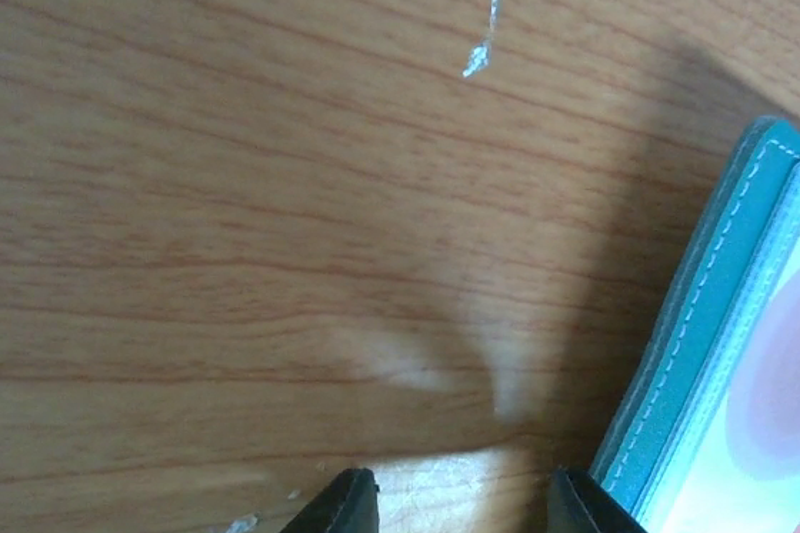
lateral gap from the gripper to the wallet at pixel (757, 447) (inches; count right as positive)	2.2
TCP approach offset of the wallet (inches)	0.5
